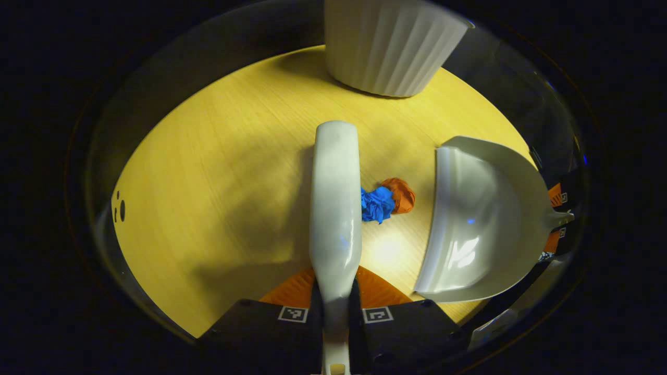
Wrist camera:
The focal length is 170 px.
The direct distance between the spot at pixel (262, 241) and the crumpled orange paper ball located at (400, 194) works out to 14 centimeters.
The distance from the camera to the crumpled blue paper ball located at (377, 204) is 14 centimeters.
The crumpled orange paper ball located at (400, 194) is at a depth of 15 centimeters.
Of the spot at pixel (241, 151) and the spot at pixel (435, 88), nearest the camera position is the spot at pixel (241, 151).
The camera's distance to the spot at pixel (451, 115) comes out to 20 centimeters.
